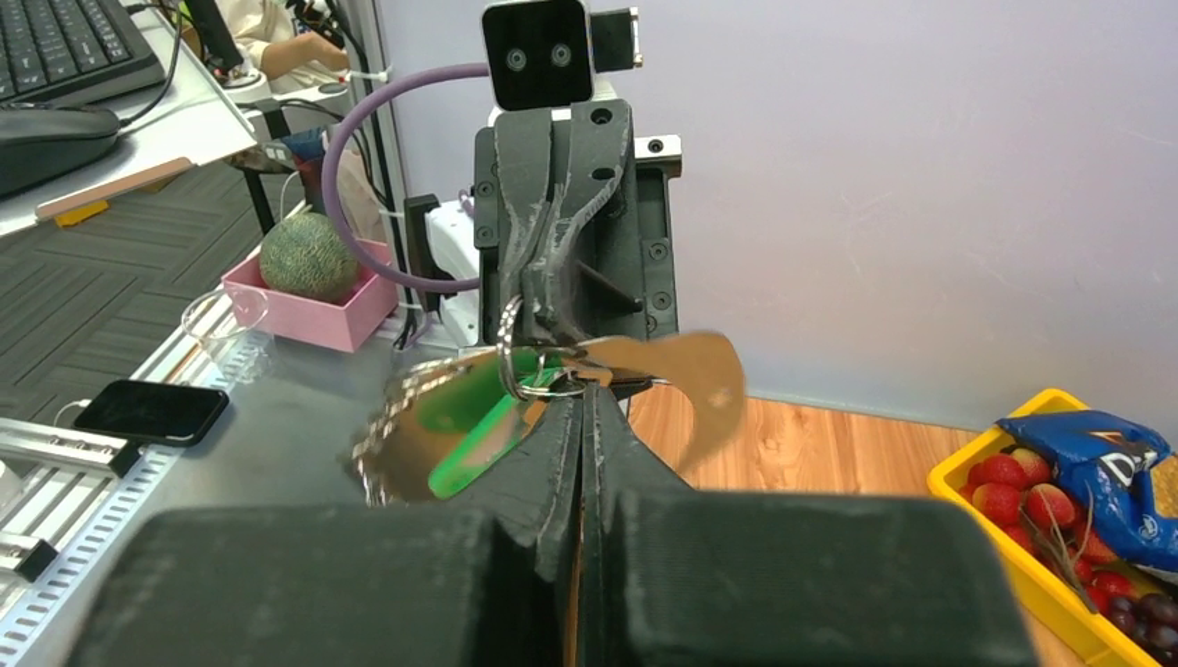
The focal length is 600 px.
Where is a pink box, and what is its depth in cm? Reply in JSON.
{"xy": [329, 325], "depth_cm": 72.2}
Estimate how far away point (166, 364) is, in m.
0.73
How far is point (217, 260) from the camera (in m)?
2.17
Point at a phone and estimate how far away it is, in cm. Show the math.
Location: (161, 413)
Endpoints: (90, 405), (215, 420)
Apparent size = sqrt((215 - 90)^2 + (420 - 405)^2) = 126 px
Physical size: about 14.6 cm
Depth = focal length * physical size / apparent size = 600 * 14.6 / 126 = 69.5 cm
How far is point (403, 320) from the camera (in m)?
0.80
